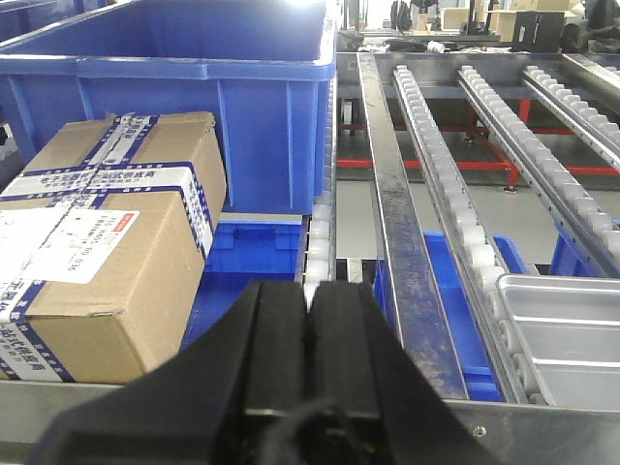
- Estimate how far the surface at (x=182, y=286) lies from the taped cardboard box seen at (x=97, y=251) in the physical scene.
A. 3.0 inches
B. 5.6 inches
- A. 3.0 inches
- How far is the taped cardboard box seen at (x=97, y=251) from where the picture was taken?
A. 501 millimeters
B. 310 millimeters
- B. 310 millimeters
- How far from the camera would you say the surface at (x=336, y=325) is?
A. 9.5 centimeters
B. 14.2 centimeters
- A. 9.5 centimeters
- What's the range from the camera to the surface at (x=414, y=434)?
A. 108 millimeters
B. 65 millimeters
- B. 65 millimeters
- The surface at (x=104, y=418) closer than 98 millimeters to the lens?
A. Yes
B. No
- A. Yes
